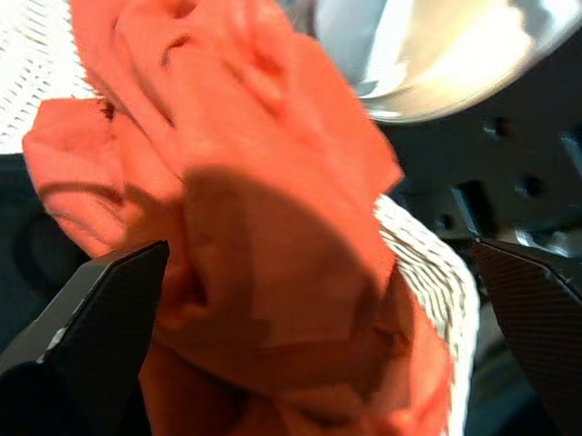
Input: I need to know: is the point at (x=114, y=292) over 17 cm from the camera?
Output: No.
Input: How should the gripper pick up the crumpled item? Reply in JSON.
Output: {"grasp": "pinch a raised fold", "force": "gentle", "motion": "lift slowly", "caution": "avoid catching the mat underneath"}
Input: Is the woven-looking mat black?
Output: No, the woven-looking mat is white or cream.
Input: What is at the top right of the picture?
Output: It's a shiny, rounded metallic object, shown blurry and only partly in view.
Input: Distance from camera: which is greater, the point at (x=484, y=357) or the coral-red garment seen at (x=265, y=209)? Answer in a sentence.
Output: I think the point at (x=484, y=357).
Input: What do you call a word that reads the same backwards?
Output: A palindrome
